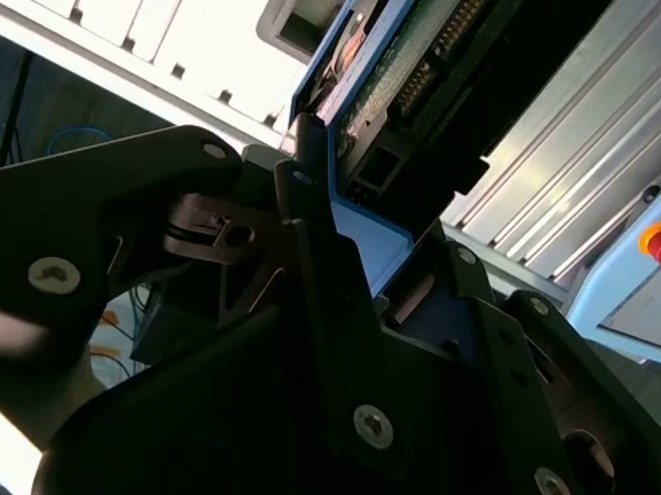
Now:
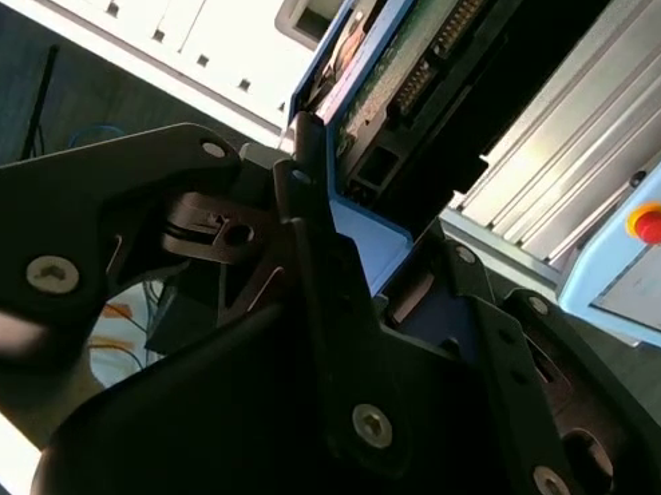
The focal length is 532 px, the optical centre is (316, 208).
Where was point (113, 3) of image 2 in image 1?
[75, 8]
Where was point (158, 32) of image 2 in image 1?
[128, 40]
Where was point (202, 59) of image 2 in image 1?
[177, 69]
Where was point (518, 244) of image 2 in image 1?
[521, 261]
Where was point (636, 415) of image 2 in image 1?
on the gripper
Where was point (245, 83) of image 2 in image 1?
[226, 95]
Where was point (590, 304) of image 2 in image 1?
[599, 324]
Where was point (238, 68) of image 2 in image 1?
[217, 80]
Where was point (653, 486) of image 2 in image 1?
on the gripper
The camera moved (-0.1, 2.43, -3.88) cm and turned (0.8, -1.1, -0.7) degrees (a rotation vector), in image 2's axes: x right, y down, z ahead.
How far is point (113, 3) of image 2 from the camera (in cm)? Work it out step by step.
Match in image 1: (75, 8)
Lens distortion: small
Corrected for the turn = (75, 8) rotated by (-0.8, 1.1, 0.7) degrees = (91, 15)
Parallax in x = 91 − 113 = -22 px
Pixels from centre = 91 − 316 = -225 px
Depth = (focal length × move right − pixels from centre × move ahead) ÷ parallax = (532 × (-0.1) − (-225) × (-3.88)) ÷ (-22) = (-53.2 − 873) ÷ (-22) = -926.2 ÷ (-22) = 42.1 cm
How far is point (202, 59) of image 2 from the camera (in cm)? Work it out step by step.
Match in image 1: (177, 69)
Lens distortion: small
Corrected for the turn = (177, 69) rotated by (-0.8, 1.1, 0.7) degrees = (190, 76)
Parallax in y = 76 − 59 = 17 px
Pixels from centre = 76 − 208 = -132 px
Depth = (focal length × move down − pixels from centre × move ahead) ÷ parallax = (532 × 2.43 − (-132) × (-3.88)) ÷ 17 = (1292.76 − 512.16) ÷ 17 = 780.6 ÷ 17 = 45.9 cm
